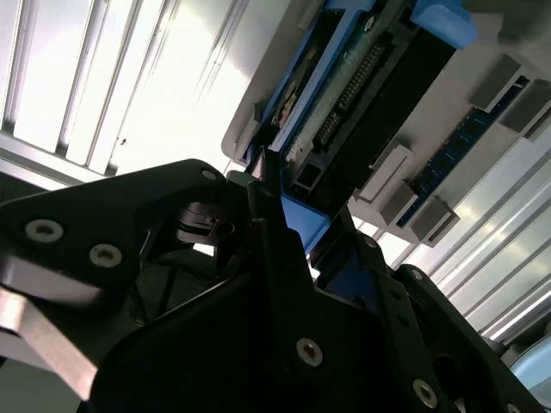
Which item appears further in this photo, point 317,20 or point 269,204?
point 317,20

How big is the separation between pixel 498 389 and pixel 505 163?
0.27 metres

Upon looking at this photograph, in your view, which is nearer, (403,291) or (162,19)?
(403,291)

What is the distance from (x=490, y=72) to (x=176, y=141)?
0.24 m

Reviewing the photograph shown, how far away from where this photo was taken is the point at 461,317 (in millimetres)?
105

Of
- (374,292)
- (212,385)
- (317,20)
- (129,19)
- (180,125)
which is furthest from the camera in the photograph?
(180,125)

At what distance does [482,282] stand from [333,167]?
1.084ft

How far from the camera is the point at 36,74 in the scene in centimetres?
24.4

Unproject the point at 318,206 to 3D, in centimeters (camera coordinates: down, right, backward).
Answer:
(0.1, 1.6, -12.5)

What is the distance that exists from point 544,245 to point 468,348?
0.33m

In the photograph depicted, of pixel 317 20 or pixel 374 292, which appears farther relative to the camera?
pixel 317 20

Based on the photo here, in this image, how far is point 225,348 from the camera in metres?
0.07

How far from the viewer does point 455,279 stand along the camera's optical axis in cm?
35.9

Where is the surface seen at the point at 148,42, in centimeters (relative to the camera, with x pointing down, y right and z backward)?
(-11.3, -8.7, -23.6)

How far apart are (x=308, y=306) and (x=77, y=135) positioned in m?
0.27

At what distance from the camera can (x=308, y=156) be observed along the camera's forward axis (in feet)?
0.40

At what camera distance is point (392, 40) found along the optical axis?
104 millimetres

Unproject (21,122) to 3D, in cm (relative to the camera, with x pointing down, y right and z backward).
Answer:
(-6.4, -19.4, -26.0)

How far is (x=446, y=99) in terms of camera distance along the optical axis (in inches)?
10.03

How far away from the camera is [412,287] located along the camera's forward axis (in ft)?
0.37

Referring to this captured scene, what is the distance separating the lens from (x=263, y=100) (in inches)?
9.97

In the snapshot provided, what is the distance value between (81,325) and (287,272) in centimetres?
4.3

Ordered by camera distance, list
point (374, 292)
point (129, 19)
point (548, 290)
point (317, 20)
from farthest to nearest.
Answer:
point (548, 290) → point (129, 19) → point (317, 20) → point (374, 292)
